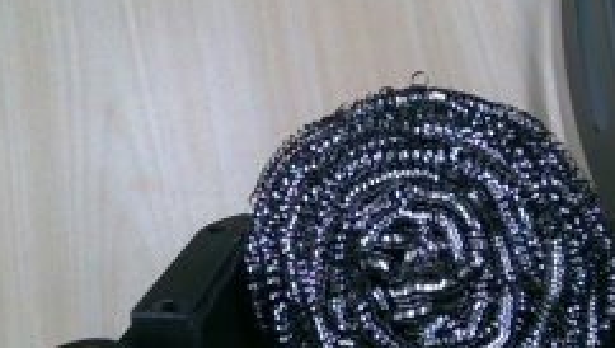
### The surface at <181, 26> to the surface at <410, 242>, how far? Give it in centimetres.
~16.9 cm.

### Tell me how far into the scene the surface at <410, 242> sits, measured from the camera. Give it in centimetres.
~7.6 cm.

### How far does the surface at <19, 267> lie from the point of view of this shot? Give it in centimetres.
~20.9 cm.

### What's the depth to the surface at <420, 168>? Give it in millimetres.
~78 mm.

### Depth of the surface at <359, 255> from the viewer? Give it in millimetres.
~77 mm.

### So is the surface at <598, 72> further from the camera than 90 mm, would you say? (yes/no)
Yes.

